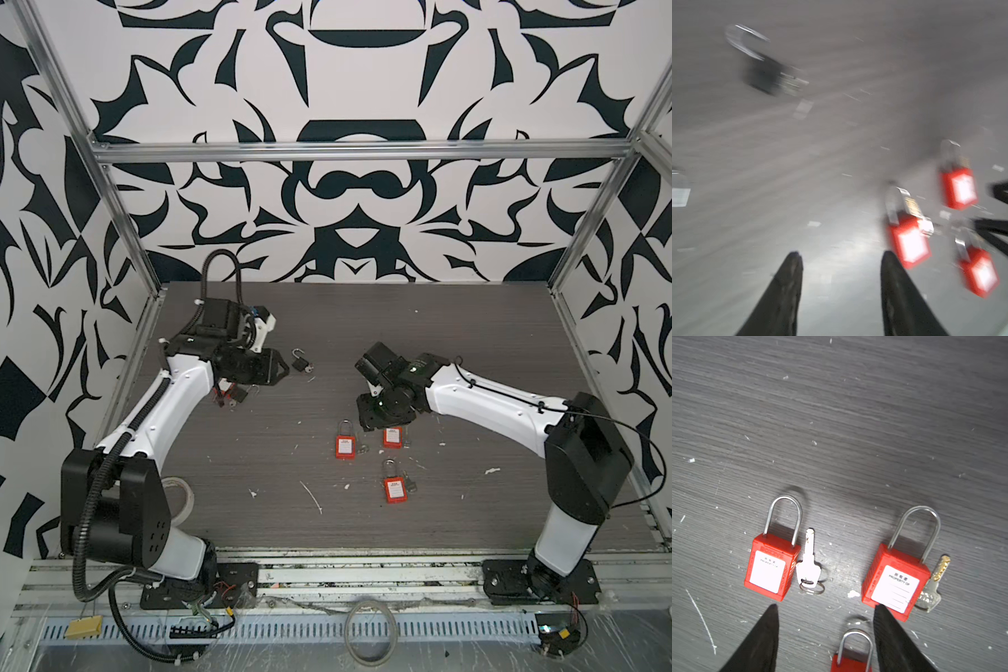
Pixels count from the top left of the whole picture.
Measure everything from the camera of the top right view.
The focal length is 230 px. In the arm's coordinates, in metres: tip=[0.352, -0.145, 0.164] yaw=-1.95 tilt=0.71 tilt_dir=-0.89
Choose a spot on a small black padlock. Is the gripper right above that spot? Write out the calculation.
Small black padlock: at (766, 70)
Spot straight below the gripper: (779, 209)
Offset right in the picture ≈ -0.018 m
Offset up in the picture ≈ 0.129 m
Picture right, in the arm's axes = (cos(yaw), sin(yaw)) = (cos(-1.95), sin(-1.95)) = (-0.370, -0.929)
Picture up, in the arm's axes = (-sin(yaw), cos(yaw)) = (0.929, -0.370)
Move = offset right · picture right + offset up · picture up = -0.018 · (-0.370, -0.929) + 0.129 · (0.929, -0.370) = (0.127, -0.031) m
Goal = tip + move = (0.352, -0.145) + (0.127, -0.031) = (0.479, -0.176) m
Length of the move = √(0.127² + (-0.031)²) = 0.131 m
Lined up (within 0.02 m)? 0.131 ≥ 0.02, so no
